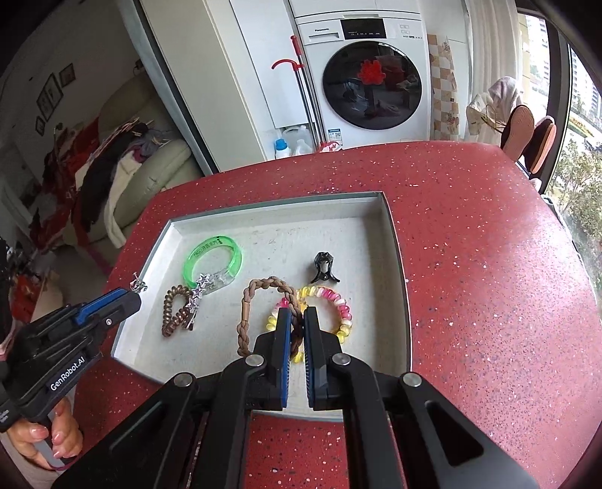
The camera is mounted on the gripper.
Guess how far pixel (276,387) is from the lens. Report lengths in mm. Roughly 65 millimetres
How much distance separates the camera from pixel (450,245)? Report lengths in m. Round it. Roughly 0.20 metres
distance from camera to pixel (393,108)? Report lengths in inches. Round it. Roughly 35 inches
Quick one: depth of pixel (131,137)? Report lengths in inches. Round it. Roughly 33 inches
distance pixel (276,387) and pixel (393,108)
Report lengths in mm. Roughly 1245 millimetres
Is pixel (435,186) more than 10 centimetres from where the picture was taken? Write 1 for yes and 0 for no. 1
